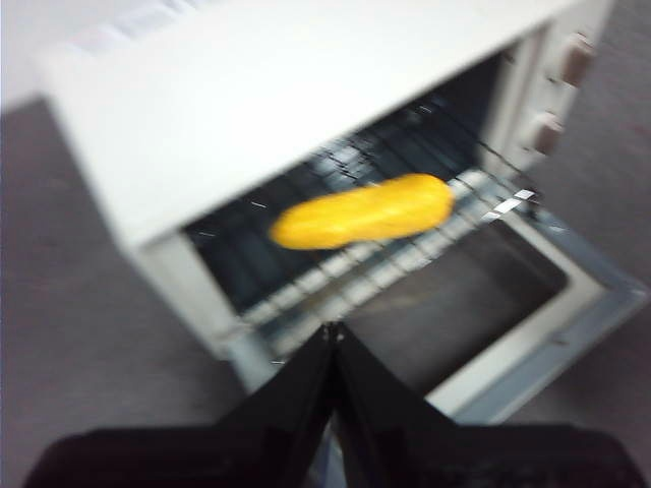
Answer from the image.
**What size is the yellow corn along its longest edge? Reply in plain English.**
Maybe 14cm.

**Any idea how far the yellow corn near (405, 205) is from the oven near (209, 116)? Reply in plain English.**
Around 15cm, point to point.

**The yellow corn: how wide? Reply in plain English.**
Just about 4cm.

